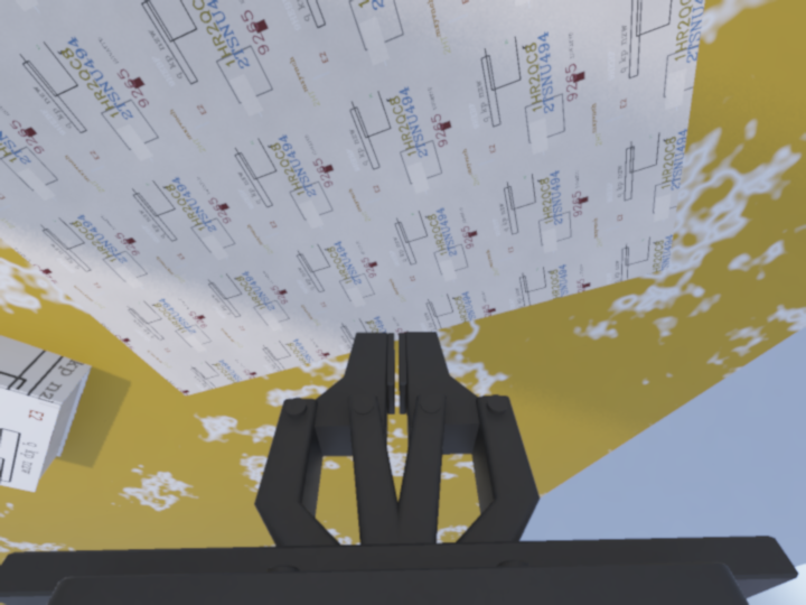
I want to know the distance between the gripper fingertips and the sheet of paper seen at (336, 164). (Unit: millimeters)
Approximately 88 mm

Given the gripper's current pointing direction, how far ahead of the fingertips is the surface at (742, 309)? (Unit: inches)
Approximately 3 in

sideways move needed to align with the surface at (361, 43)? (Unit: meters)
0.01 m to the left

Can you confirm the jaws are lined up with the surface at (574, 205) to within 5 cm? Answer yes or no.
No

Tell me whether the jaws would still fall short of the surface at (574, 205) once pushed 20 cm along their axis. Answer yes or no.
No

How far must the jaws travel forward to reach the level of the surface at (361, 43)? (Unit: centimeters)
Approximately 8 cm

